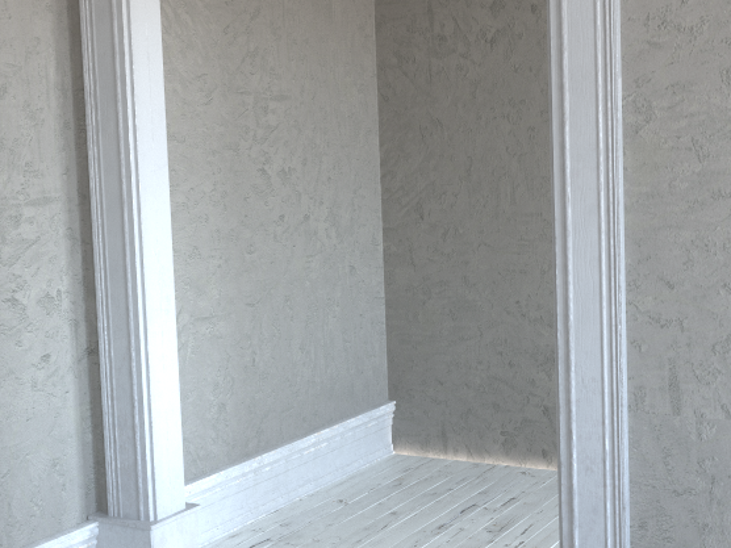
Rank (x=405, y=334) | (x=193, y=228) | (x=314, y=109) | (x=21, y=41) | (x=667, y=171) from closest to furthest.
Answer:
(x=667, y=171), (x=21, y=41), (x=193, y=228), (x=314, y=109), (x=405, y=334)

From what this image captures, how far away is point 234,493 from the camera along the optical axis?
5.10m

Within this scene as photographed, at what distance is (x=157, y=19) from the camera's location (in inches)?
165

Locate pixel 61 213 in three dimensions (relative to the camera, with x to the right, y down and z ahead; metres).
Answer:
(-1.11, -0.22, 4.17)

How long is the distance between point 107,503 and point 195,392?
2.32ft

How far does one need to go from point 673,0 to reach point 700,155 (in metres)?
0.42

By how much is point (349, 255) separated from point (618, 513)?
289 centimetres

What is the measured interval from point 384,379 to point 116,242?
99.5 inches

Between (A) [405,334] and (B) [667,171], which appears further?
(A) [405,334]

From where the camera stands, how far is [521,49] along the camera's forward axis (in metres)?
5.85

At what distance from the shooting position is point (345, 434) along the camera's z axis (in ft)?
19.5

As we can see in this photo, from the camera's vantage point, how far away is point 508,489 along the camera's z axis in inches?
222

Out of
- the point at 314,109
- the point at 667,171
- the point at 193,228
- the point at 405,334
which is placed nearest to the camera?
the point at 667,171

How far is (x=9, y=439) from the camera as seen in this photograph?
13.0 feet

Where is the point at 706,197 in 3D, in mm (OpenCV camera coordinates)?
(911, -204, 3180)

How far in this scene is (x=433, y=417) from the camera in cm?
629

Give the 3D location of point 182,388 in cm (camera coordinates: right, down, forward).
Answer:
(-76, 48, 481)

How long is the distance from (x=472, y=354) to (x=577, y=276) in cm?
283

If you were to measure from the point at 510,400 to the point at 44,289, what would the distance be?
2.79m

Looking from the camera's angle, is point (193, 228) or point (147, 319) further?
point (193, 228)

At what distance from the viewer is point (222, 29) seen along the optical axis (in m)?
5.03

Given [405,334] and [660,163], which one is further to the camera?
[405,334]

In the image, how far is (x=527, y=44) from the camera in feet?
19.1
